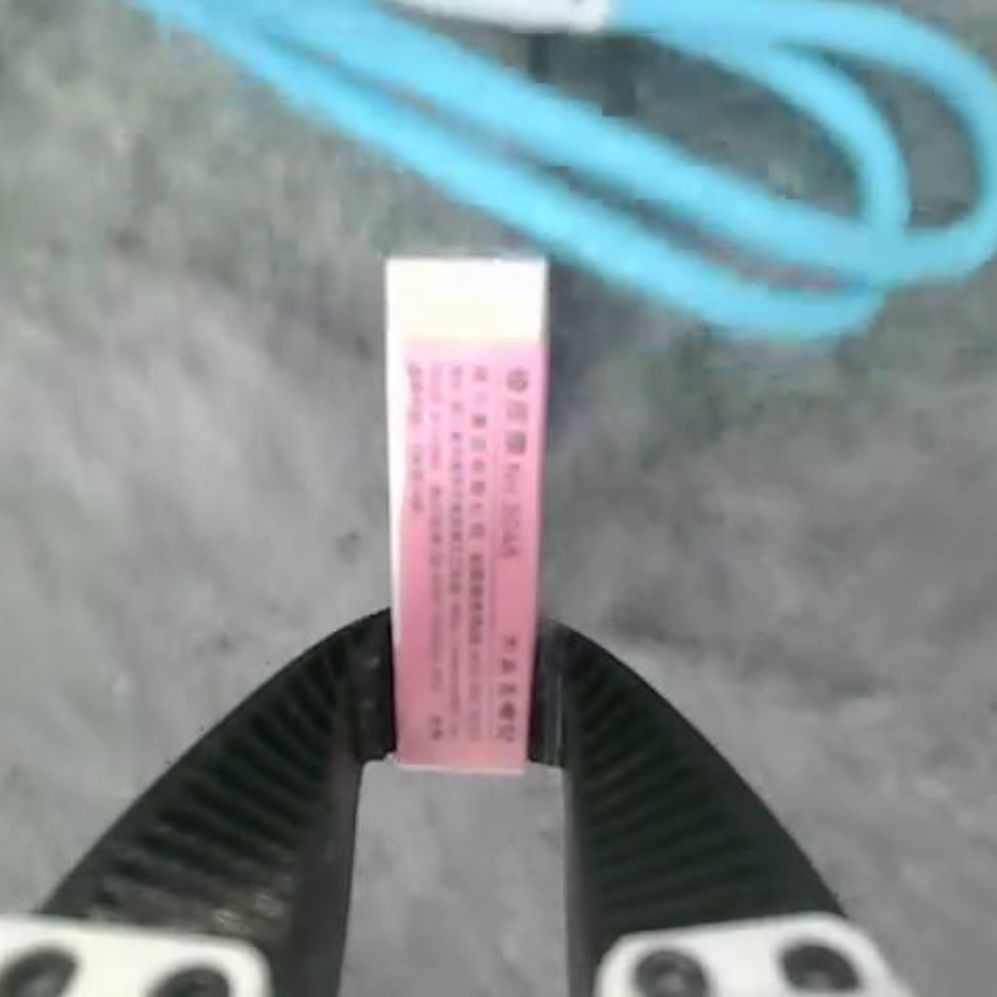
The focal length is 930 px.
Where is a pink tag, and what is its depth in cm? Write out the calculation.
Location: (466, 501)
Opposite edges: (390, 515), (541, 513)
Size in the image = √((541 − 390)² + (515 − 513)²) = 151 px
True size ≈ 1.8 cm
Depth = focal length × true size ÷ size in the image = 930 × 1.8 ÷ 151 = 11.1 cm
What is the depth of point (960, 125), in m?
0.120
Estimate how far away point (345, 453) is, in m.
0.140
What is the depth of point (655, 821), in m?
0.095
